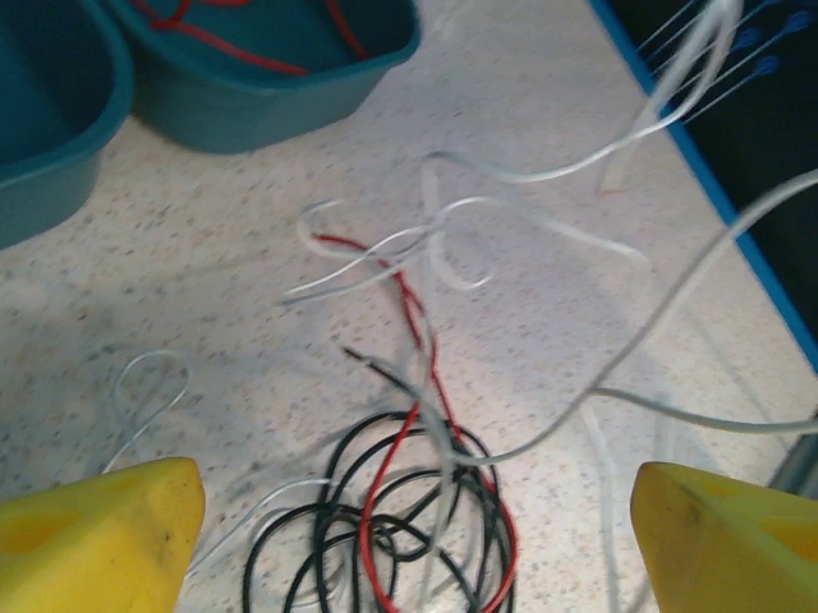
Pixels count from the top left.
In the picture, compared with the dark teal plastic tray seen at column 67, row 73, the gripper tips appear lower.
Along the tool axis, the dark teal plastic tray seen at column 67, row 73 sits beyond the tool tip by 14.8 centimeters.
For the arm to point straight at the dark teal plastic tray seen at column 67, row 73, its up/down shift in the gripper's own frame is 6.6 centimeters up.
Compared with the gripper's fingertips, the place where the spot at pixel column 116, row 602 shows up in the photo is lower.
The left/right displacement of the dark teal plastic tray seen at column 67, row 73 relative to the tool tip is 14.1 centimeters to the left.
